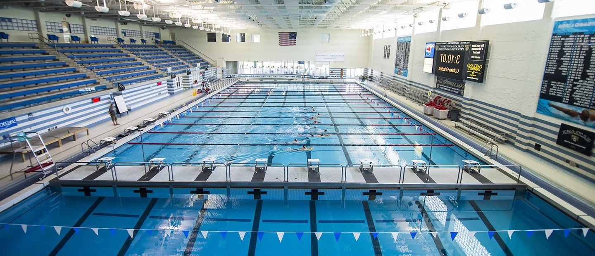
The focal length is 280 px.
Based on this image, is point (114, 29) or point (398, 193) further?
point (114, 29)

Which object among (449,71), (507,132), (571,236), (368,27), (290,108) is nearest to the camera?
(571,236)

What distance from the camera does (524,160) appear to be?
25.4ft

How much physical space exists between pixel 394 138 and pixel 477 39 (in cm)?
521

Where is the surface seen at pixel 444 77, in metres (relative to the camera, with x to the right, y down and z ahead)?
(6.85, -2.37, 12.96)

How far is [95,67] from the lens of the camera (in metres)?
14.5

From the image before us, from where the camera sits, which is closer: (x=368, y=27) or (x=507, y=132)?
(x=507, y=132)

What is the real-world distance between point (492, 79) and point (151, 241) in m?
11.6

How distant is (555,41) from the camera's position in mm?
7457

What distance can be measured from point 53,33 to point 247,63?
17.6 m

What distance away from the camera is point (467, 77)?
11.2 meters

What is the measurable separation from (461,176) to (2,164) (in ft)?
37.1

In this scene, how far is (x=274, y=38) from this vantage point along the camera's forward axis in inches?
1171

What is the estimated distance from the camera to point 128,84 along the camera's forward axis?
46.0ft

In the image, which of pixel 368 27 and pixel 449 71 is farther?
pixel 368 27

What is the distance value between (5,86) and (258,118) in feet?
29.9

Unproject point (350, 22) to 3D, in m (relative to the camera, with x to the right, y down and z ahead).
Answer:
(4.08, -8.18, 21.58)

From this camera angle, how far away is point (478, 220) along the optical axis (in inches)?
221

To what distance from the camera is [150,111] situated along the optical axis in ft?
45.5

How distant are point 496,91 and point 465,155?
3.01 m

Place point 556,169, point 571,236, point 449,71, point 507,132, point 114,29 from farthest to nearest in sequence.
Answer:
point 114,29 → point 449,71 → point 507,132 → point 556,169 → point 571,236

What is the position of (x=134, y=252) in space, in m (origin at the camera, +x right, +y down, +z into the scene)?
(-2.74, 2.08, 4.67)

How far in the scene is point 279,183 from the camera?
623 cm
